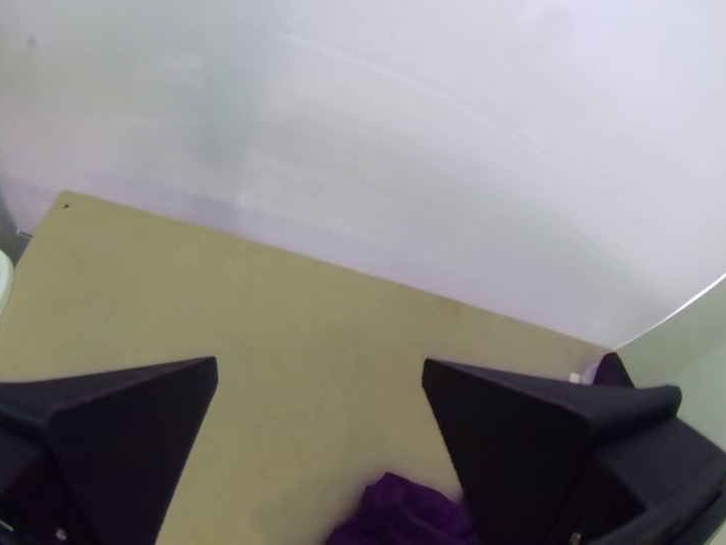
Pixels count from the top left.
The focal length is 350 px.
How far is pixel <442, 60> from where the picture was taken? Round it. 14 in
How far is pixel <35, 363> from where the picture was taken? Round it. 9 in
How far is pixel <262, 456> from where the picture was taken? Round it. 12 in
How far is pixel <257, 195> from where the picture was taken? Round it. 21 in
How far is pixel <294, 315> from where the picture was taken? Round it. 16 in
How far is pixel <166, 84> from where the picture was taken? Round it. 14 in
